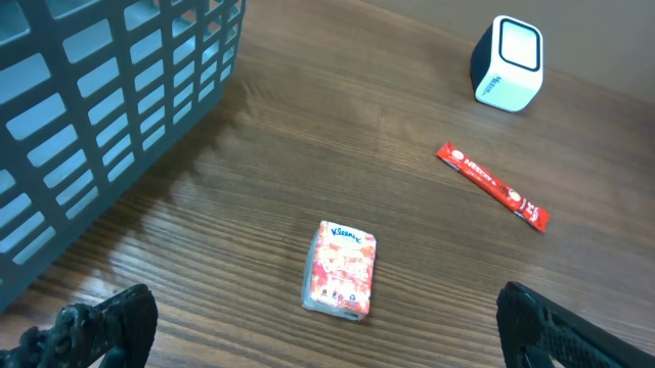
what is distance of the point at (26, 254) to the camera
Around 0.205 metres.
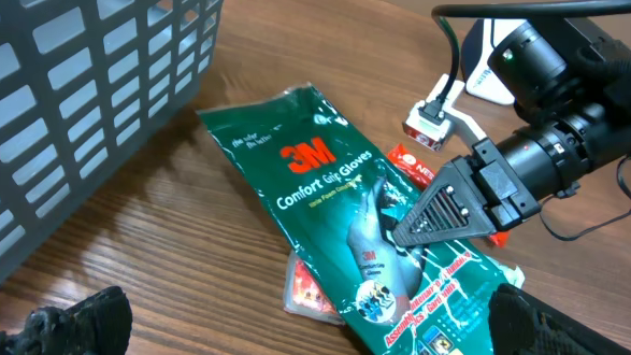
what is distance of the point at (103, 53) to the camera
Around 0.191 metres.
